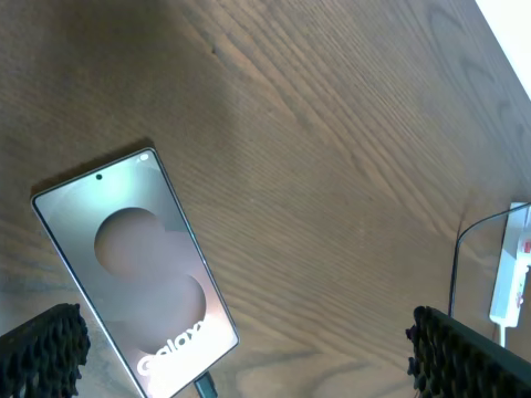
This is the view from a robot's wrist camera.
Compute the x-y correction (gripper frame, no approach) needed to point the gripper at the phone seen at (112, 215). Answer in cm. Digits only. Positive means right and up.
[-8.8, -3.3]
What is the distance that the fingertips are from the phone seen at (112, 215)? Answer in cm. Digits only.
15.5
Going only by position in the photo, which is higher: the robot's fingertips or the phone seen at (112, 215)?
the phone seen at (112, 215)
